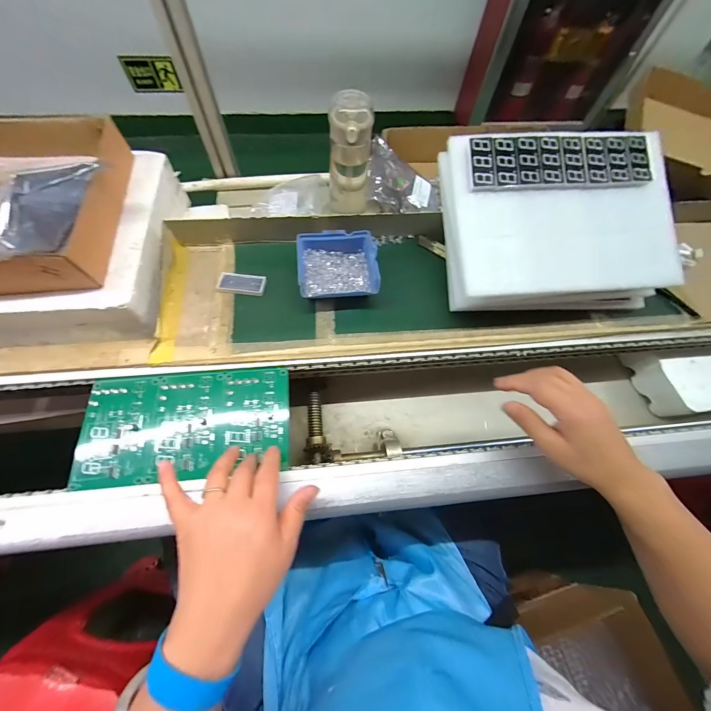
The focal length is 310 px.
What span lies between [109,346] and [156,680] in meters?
0.341

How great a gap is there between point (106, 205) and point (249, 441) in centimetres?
35.0

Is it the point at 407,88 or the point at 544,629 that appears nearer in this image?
the point at 544,629

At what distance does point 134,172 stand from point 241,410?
1.301 ft

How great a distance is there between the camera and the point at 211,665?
0.204 metres

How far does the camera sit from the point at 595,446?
276 mm

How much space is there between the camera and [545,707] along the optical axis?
212 millimetres

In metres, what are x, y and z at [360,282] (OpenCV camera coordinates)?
(0.007, -0.100, 0.421)

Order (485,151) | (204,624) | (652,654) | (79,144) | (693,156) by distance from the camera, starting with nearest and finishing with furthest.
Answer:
(204,624)
(485,151)
(79,144)
(652,654)
(693,156)

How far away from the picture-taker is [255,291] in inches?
16.39

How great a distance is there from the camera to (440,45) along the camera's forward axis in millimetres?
1728

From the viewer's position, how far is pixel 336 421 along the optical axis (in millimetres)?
474

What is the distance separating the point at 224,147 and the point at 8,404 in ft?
1.859

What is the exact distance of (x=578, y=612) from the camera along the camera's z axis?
2.303ft

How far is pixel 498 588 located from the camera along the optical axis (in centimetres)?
45.5

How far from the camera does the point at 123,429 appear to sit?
0.348m

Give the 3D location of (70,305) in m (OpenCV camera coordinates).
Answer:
(-0.331, -0.058, 0.357)

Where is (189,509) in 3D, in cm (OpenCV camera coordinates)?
(-13.7, 12.8, 25.5)

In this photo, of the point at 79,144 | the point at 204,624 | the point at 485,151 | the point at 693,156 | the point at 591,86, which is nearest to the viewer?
the point at 204,624

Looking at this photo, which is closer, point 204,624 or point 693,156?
point 204,624

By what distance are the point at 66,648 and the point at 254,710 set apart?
0.405 metres

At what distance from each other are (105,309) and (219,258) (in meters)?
0.155
